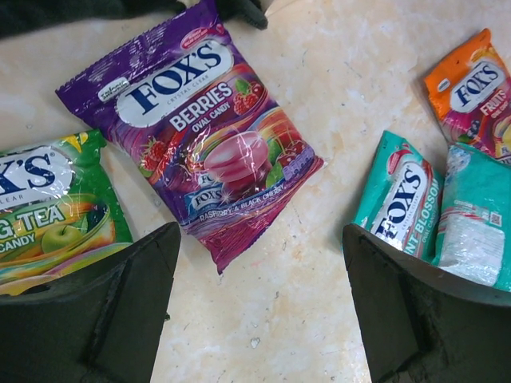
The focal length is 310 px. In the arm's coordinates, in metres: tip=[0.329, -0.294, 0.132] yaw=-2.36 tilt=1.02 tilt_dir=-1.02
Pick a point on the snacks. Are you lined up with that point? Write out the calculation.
Snacks: at (207, 152)
Going straight down, the gripper lands at: (224, 230)
Offset right in the picture ≈ -0.012 m
Offset up in the picture ≈ 0.057 m
Picture right, in the arm's axes = (cos(yaw), sin(yaw)) = (cos(-2.36), sin(-2.36)) = (-0.710, -0.704)
Picture up, in the arm's axes = (-sin(yaw), cos(yaw)) = (0.704, -0.710)
Move = offset right × picture right + offset up × picture up = -0.012 × (-0.710, -0.704) + 0.057 × (0.704, -0.710) = (0.049, -0.032) m
Goal = tip + move = (0.329, -0.294) + (0.049, -0.032) = (0.378, -0.326) m
Length of the move = √(0.049² + (-0.032)²) = 0.059 m
Lined up (within 0.02 m)? 0.059 ≥ 0.02, so no
